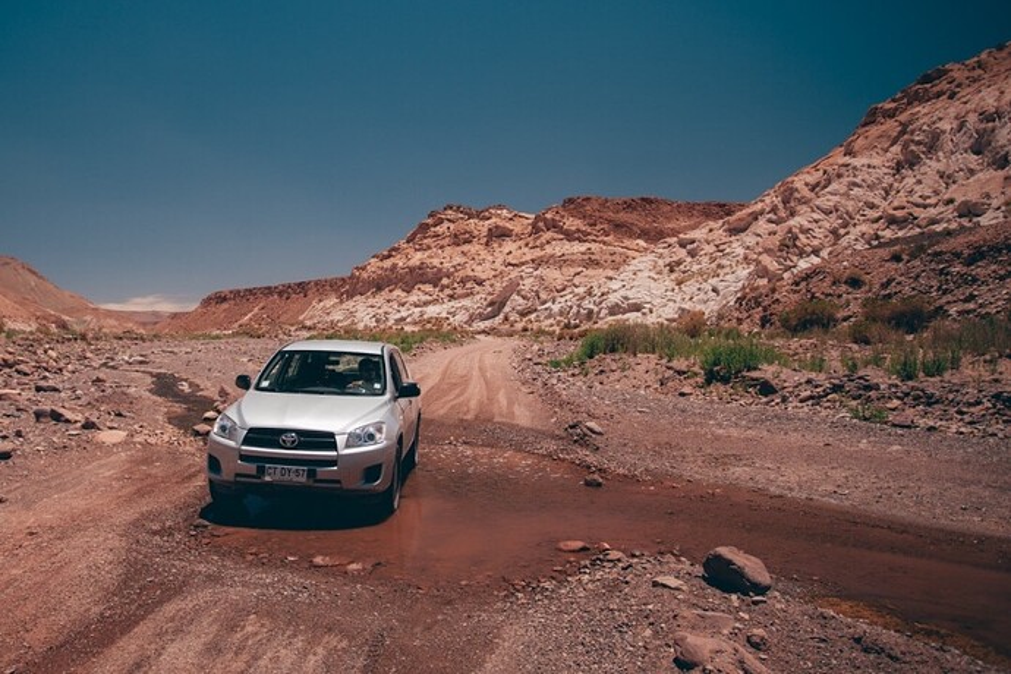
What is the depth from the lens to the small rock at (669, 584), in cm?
491.8
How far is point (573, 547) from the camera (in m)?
5.898
